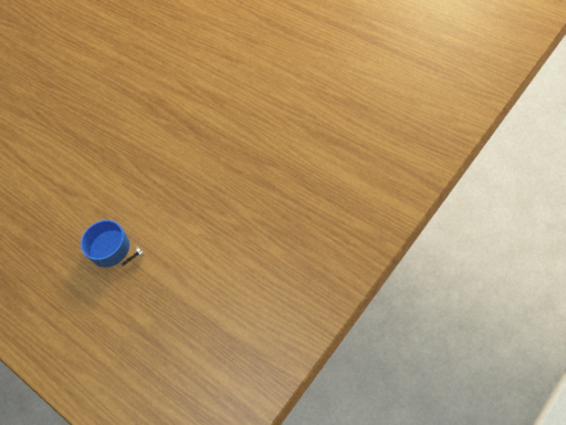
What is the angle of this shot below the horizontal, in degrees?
58
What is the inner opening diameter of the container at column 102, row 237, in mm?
55
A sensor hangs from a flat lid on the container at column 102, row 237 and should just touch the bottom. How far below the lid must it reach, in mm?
24
